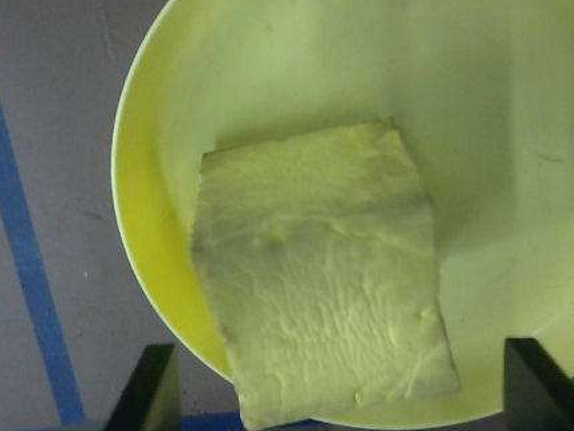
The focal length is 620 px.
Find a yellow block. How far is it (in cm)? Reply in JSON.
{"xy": [322, 273], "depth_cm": 15.7}
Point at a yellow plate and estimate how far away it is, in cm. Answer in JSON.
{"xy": [557, 104], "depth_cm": 20.0}
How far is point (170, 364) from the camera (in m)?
0.139
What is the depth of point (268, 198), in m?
0.168
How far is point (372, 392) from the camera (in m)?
0.162
